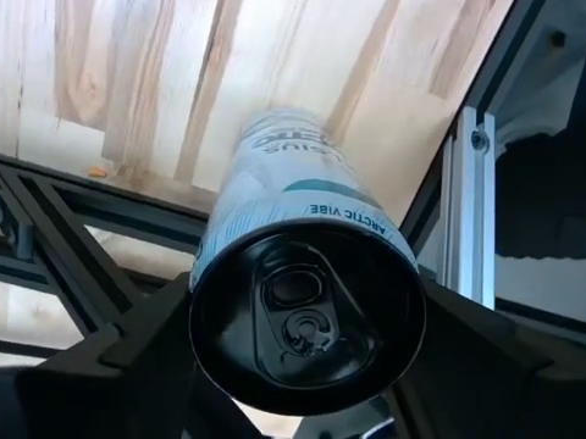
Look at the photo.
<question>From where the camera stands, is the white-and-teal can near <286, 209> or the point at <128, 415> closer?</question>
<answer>The point at <128, 415></answer>
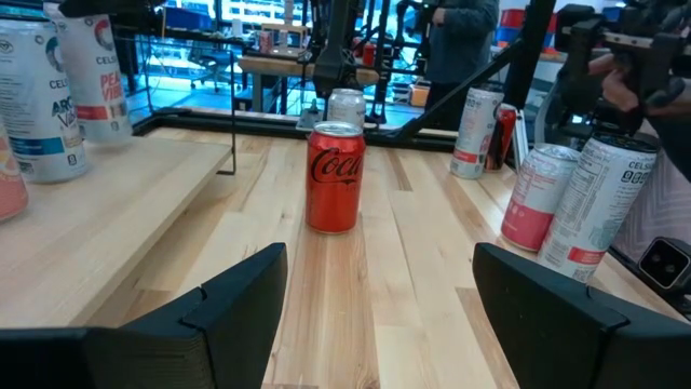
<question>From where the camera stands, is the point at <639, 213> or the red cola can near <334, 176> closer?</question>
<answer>The red cola can near <334, 176></answer>
